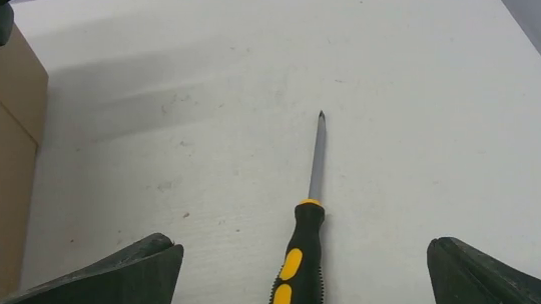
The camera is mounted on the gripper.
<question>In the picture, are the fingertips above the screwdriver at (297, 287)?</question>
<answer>yes</answer>
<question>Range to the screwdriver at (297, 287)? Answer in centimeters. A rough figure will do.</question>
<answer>24cm</answer>
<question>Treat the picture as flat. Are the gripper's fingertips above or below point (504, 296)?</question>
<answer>above</answer>
